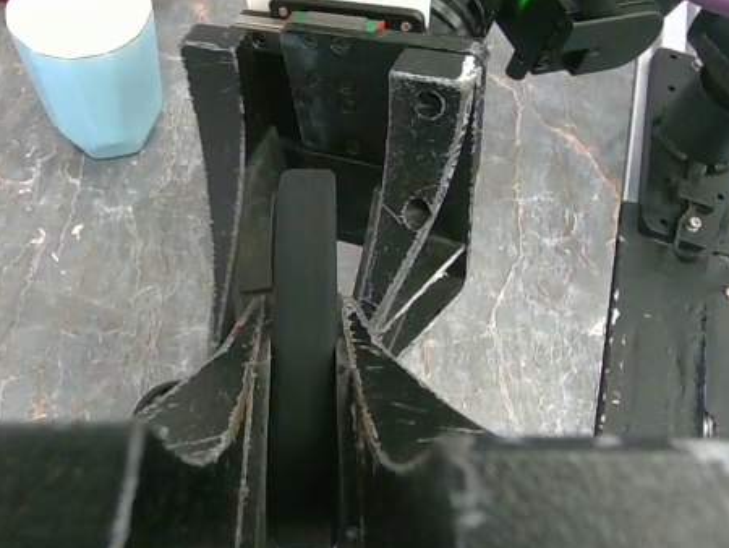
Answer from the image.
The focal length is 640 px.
In the real scene, the surface at (543,299) and the surface at (345,146) are separated by 26.5 cm, point to point.
Of the surface at (431,300) and the surface at (543,299), the camera is closer to the surface at (431,300).
The distance of the surface at (405,218) from the surface at (251,12) is about 8.1 cm.
